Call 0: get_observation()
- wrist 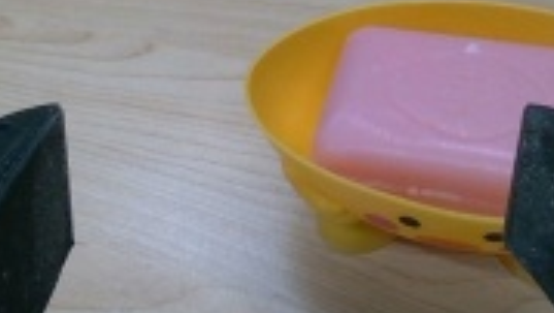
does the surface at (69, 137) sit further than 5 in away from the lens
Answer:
yes
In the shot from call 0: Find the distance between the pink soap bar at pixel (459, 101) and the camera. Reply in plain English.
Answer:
In camera coordinates, the pink soap bar at pixel (459, 101) has a depth of 7.4 in.
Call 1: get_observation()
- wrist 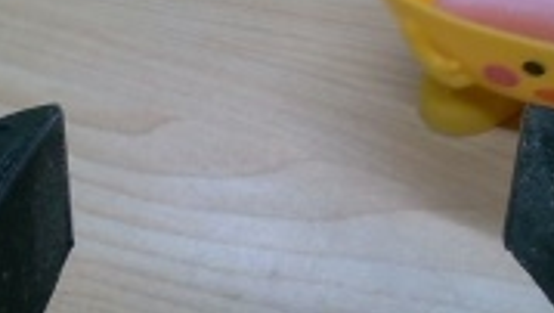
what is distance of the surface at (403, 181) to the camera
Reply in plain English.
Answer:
From the lens, the surface at (403, 181) is about 8.6 in away.
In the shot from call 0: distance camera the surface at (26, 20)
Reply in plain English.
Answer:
The distance from the camera to the surface at (26, 20) is 12.4 in.
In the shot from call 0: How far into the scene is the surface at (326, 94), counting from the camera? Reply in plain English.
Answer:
Along the camera's viewing axis, the surface at (326, 94) is 7.8 in out.
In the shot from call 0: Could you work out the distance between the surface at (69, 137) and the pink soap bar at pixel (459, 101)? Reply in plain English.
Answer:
As the crow flies, the surface at (69, 137) to the pink soap bar at pixel (459, 101) is 6.2 in.
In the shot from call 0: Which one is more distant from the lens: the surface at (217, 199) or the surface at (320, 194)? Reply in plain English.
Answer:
Of the two, the surface at (217, 199) and the surface at (320, 194), the farther is the surface at (217, 199).
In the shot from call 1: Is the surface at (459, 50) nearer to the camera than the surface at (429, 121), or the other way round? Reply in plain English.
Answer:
The surface at (429, 121) and the surface at (459, 50) differ in depth, and the closer of them is the surface at (459, 50).
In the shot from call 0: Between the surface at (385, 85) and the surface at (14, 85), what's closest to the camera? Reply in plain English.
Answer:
Of the two, the surface at (385, 85) and the surface at (14, 85), the one nearest the camera is the surface at (385, 85).
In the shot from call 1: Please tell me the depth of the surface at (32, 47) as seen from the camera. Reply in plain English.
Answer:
Measured from the camera, the surface at (32, 47) is 11.1 in away.
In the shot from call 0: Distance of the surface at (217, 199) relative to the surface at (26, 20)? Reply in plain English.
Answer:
Going straight from the surface at (26, 20) to the surface at (217, 199) covers 5.8 in.
